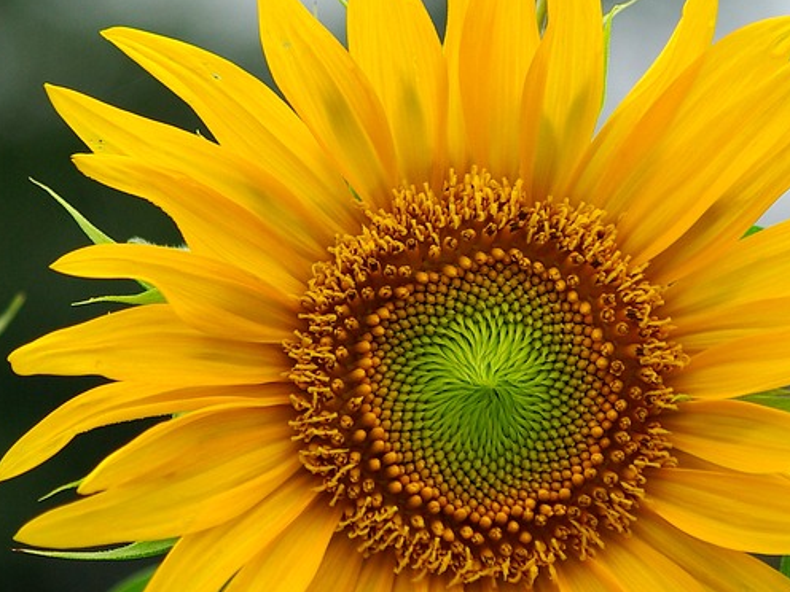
<question>Estimate depth: the flower disc florets at pixel (x=483, y=379). Answer in millimetres. Answer in JSON.</question>
<answer>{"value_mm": 436}</answer>
<question>Compared to 30 mm, is the flower disc florets at pixel (x=483, y=379) wider? Answer in JSON.</question>
<answer>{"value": true}</answer>
<question>What is the depth value of the yellow petal at pixel (x=500, y=31) (millimetres)? Answer in JSON.</question>
<answer>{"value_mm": 396}</answer>
